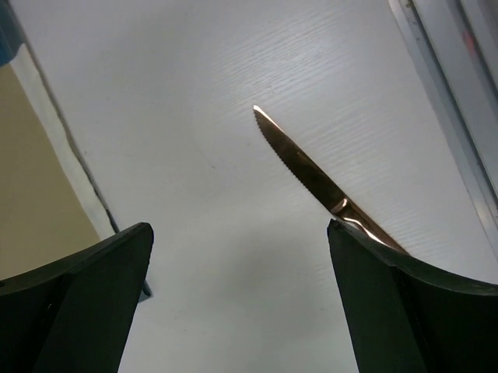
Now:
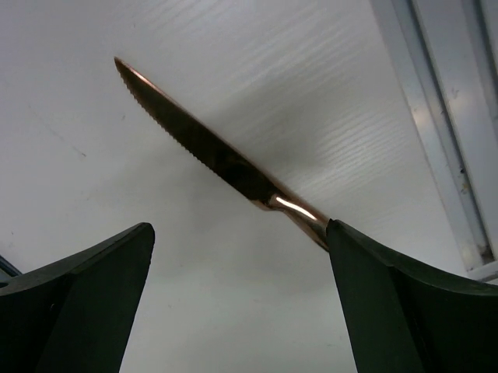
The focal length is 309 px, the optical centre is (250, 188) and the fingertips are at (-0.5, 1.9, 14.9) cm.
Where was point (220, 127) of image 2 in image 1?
[312, 152]
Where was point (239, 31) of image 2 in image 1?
[336, 95]
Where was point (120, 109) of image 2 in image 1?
[248, 137]
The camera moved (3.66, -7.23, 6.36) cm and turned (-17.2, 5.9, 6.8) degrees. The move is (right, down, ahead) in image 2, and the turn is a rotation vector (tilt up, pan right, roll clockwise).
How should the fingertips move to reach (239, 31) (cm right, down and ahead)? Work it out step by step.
In image 1: (336, 95)
Lens distortion: small
Without the rotation = (336, 95) rotated by (17.2, -5.9, -6.8) degrees = (294, -26)
Parallax in y = -26 − 31 = -57 px
Pixels from centre = -26 − 188 = -214 px
Depth = (focal length × move down − pixels from centre × move ahead) ÷ parallax = (309 × (-7.23) − (-214) × 6.36) ÷ (-57) = (-2234.07 − (-1361.04)) ÷ (-57) = -873.03 ÷ (-57) = 15.3 cm
Right of the camera = (x − centre x) × depth ÷ focal length = (239 − 250) × 15.3 ÷ 309 = -0.5 cm
Down from the camera = (y − centre y) × depth ÷ focal length = (31 − 188) × 15.3 ÷ 309 = -7.8 cm
From the fingertips = (right, down, depth) − fingertips = (-0.5, -7.8, 15.3) − (-0.5, 1.9, 14.9) = (0.0, -9.7, 0.4) cm
Between the fingers? no
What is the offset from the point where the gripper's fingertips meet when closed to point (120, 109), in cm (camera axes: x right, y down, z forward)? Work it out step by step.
In image 1: (248, 137)
Lens distortion: small
Without the rotation = (248, 137) rotated by (17.2, -5.9, -6.8) degrees = (201, 36)
Parallax in x = 201 − 120 = 81 px
Pixels from centre = 201 − 250 = -49 px
Depth = (focal length × move right − pixels from centre × move ahead) ÷ parallax = (309 × 3.66 − (-49) × 6.36) ÷ 81 = (1130.94 − (-311.64)) ÷ 81 = 1442.58 ÷ 81 = 17.8 cm
Right of the camera = (x − centre x) × depth ÷ focal length = (120 − 250) × 17.8 ÷ 309 = -7.5 cm
Down from the camera = (y − centre y) × depth ÷ focal length = (109 − 188) × 17.8 ÷ 309 = -4.6 cm
From the fingertips = (right, down, depth) − fingertips = (-7.5, -4.6, 17.8) − (-0.5, 1.9, 14.9) = (-7.0, -6.5, 2.9) cm
Between the fingers? no
